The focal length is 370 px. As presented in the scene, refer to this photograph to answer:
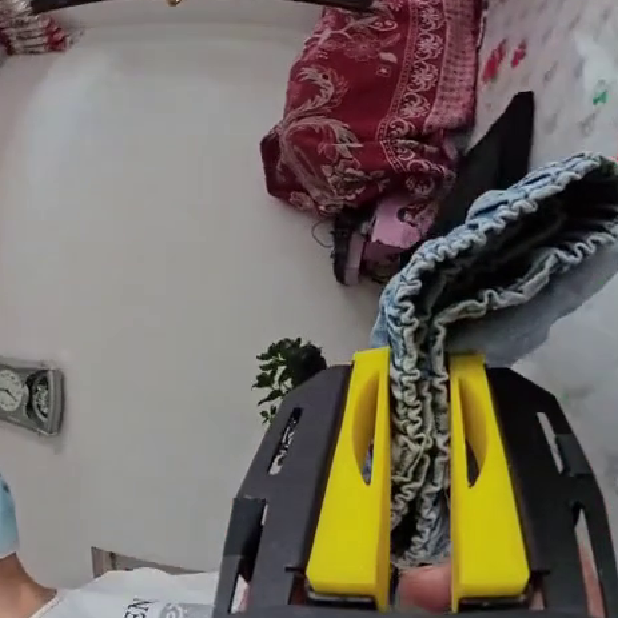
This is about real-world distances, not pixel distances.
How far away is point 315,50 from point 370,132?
47.6 cm

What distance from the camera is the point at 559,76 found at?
565mm

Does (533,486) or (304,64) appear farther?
(304,64)

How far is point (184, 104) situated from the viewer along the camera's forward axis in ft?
5.564

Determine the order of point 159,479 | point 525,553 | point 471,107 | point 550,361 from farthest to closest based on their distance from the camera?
point 159,479
point 471,107
point 550,361
point 525,553

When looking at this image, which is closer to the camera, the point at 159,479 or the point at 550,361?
the point at 550,361

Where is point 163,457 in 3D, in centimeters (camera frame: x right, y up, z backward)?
(-66.6, -61.6, -153.7)

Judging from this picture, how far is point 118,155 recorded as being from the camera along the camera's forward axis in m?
1.675

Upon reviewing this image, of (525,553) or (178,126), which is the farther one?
(178,126)

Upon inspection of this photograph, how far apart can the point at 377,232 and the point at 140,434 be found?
1.290 meters

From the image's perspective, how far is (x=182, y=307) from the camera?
1598 millimetres

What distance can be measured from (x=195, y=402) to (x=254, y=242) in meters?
0.715

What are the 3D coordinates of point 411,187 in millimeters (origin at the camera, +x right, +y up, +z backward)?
(305, 387, -1121)

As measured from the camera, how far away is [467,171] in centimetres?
74.3

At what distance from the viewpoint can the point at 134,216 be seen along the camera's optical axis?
1.642 meters

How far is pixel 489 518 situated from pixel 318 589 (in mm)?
35

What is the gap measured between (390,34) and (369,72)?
21.3 cm

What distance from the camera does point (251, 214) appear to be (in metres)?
1.636

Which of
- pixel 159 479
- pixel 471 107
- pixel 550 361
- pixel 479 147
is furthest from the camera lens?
pixel 159 479

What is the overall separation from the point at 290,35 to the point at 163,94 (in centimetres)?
69.2

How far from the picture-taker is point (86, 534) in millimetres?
1515

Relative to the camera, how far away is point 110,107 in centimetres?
170.2

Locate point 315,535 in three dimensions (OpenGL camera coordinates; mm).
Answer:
(-1, -43, -64)
